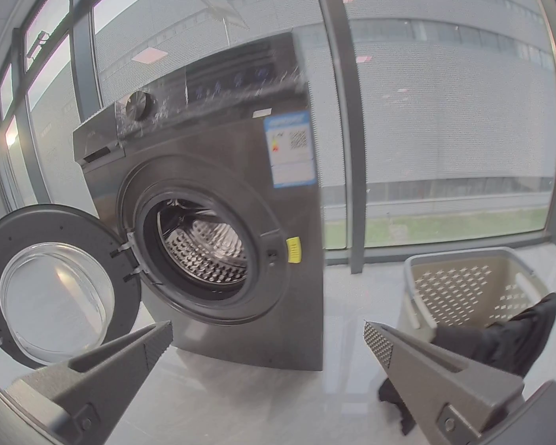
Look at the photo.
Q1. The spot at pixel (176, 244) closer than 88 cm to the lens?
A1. yes

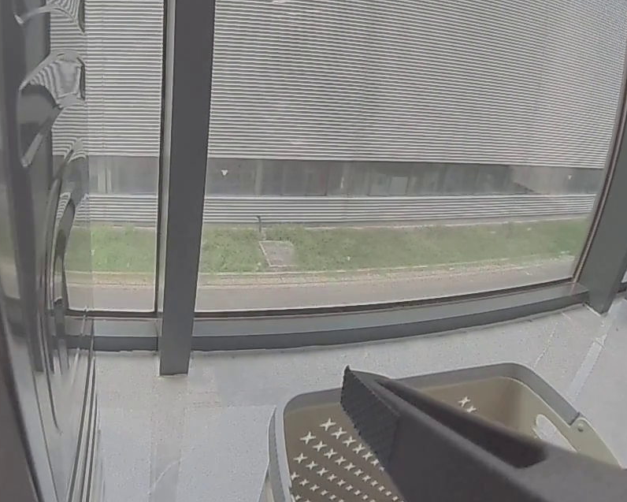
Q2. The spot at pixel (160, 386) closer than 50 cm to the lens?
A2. no

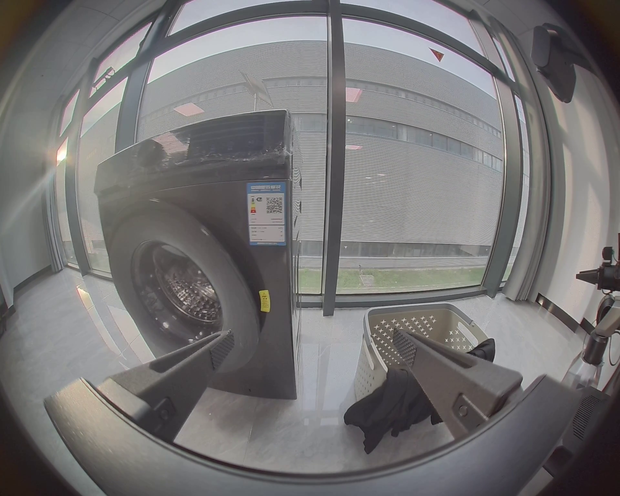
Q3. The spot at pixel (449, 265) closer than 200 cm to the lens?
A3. yes

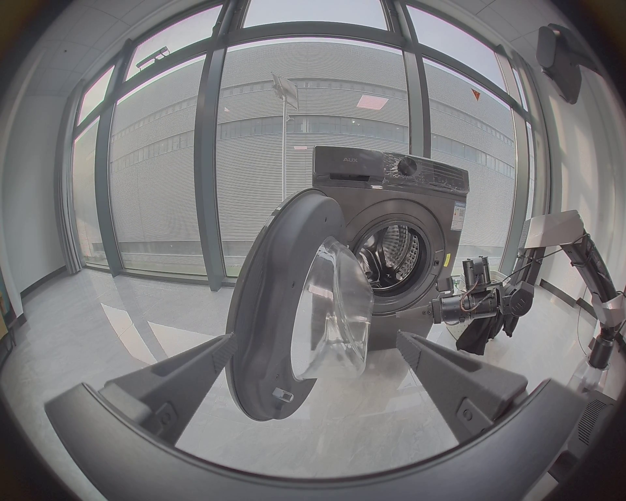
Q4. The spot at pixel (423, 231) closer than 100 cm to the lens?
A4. yes

